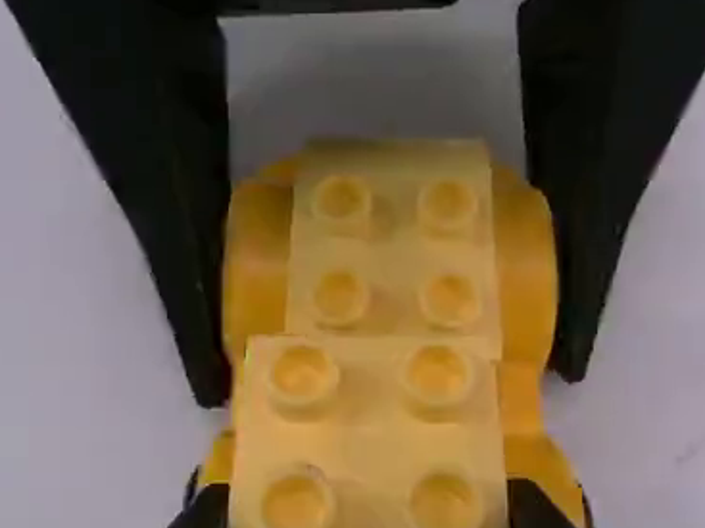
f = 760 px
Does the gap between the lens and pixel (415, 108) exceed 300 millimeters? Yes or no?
no
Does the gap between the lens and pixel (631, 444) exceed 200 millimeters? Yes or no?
no
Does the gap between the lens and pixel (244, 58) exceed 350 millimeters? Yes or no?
no
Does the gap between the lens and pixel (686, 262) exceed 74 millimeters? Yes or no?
yes
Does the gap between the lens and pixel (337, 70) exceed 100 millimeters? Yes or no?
yes
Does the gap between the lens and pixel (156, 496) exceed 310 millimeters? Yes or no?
no
